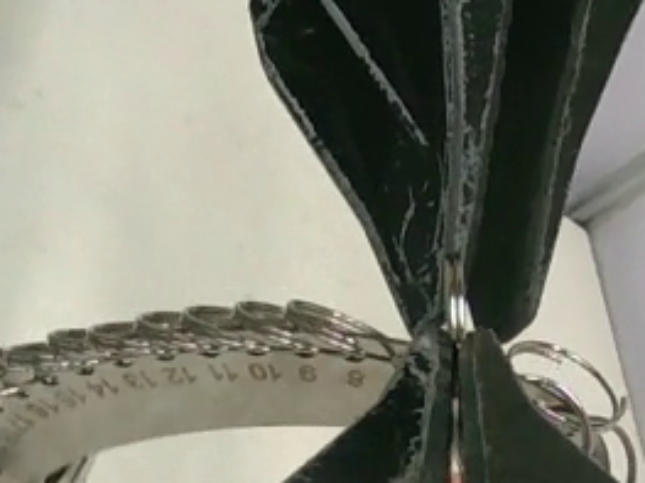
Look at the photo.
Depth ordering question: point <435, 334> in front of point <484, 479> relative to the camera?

nope

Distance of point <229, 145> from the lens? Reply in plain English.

Close to 0.652 meters.

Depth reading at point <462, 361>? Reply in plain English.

Estimated at 0.127 meters.

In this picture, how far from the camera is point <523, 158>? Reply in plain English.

0.190 meters from the camera.

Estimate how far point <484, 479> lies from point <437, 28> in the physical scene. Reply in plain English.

Estimated: 0.121 meters.

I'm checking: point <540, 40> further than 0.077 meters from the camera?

yep

